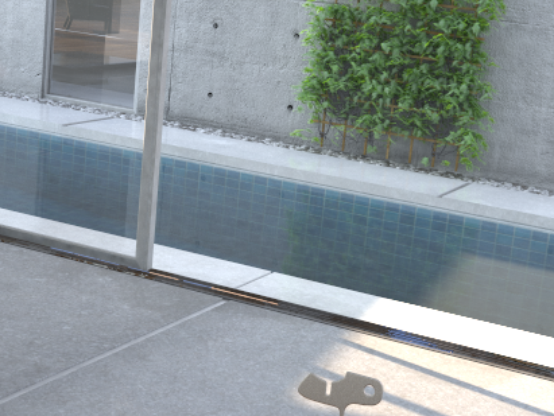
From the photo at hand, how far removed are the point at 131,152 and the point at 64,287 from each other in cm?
80

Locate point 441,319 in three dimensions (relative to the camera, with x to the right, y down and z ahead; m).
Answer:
(0.81, 0.55, 5.93)

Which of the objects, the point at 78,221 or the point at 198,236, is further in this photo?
the point at 198,236

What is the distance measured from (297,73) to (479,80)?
1700mm

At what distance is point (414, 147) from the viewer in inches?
388

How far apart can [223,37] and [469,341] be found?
5529mm

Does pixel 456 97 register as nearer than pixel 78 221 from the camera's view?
No

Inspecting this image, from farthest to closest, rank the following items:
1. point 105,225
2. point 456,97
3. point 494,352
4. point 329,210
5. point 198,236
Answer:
point 456,97 > point 329,210 > point 198,236 > point 105,225 > point 494,352

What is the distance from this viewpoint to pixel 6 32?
6.44m

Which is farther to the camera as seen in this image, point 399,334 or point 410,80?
point 410,80

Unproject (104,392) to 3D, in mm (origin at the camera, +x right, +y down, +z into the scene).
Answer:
(-665, 712, 4617)

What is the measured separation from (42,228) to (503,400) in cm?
281

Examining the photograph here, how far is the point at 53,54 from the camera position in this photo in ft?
20.7

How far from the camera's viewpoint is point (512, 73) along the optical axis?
9385 millimetres

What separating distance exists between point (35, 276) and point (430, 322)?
198 cm

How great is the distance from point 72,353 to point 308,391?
2.51m

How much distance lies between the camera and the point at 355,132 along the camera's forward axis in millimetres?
10099

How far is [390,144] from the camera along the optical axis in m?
9.86

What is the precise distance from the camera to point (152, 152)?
20.0 ft

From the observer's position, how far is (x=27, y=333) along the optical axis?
5.18 m

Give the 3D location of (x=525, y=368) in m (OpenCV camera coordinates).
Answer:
(1.10, 0.71, 5.30)

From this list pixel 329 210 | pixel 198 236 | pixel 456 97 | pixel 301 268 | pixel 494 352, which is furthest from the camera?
pixel 456 97

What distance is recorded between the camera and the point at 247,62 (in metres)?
10.5
